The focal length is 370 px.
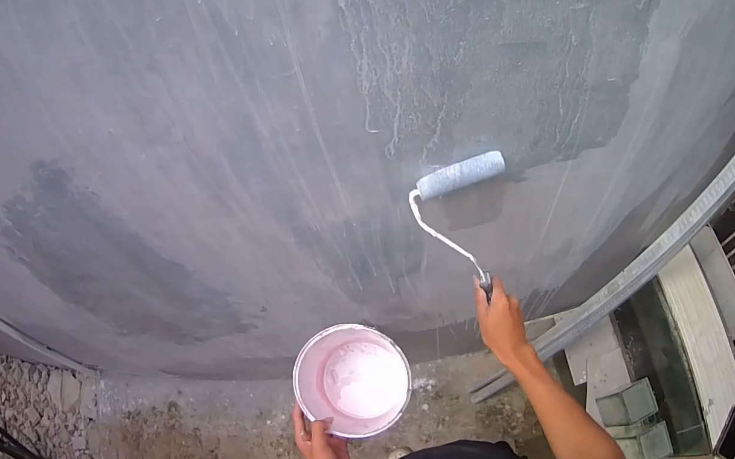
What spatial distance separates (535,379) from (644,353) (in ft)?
2.249

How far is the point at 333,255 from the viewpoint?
2.107 feet

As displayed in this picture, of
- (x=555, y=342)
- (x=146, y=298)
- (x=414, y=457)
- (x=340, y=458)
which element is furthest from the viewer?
(x=555, y=342)

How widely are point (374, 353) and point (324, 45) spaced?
53.1 cm

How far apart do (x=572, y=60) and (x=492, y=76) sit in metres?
0.097

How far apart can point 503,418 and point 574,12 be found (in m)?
1.409

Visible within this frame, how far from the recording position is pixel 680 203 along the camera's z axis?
635 millimetres

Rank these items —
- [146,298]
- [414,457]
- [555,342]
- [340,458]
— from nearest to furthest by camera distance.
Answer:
[340,458] → [414,457] → [146,298] → [555,342]

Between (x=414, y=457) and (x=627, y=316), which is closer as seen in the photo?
(x=414, y=457)

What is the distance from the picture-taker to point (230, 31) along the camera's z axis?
0.287 m

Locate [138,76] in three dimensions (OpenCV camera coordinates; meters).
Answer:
(-0.241, -0.148, 0.307)

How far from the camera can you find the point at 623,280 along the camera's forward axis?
0.652 meters

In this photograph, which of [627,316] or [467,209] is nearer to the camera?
[467,209]

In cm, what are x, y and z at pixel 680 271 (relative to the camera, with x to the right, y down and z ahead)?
(83.4, 14.0, 74.2)

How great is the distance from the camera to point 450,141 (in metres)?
0.434

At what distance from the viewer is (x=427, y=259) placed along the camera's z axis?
2.232ft

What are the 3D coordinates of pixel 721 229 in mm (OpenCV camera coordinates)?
(925, 30, 652)

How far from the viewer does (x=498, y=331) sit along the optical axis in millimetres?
527

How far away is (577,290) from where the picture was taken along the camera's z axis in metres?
0.984

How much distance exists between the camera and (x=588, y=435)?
0.366m

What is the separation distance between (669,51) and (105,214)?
83.6cm

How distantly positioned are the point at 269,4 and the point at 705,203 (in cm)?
72.1
